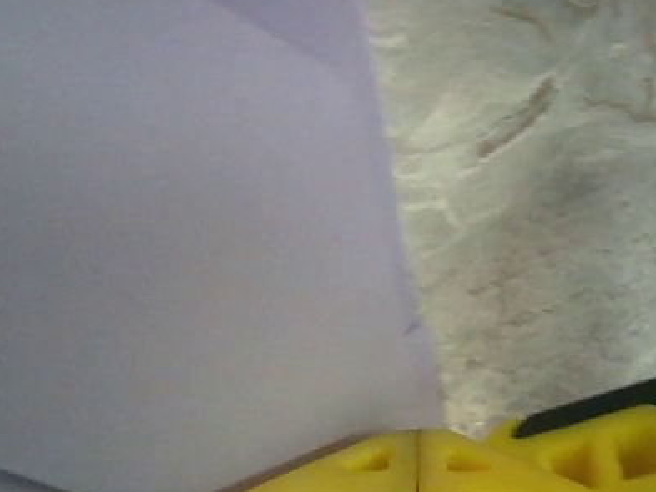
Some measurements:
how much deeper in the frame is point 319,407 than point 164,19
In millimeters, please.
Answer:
around 30 millimeters
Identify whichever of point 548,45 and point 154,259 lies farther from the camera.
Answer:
point 548,45
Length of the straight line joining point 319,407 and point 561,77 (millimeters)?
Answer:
around 73 millimeters
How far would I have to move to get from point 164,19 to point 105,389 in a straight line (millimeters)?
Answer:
around 39 millimeters
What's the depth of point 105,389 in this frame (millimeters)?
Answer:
around 73 millimeters
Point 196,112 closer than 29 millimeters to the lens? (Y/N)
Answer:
N
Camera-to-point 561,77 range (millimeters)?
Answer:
around 116 millimeters
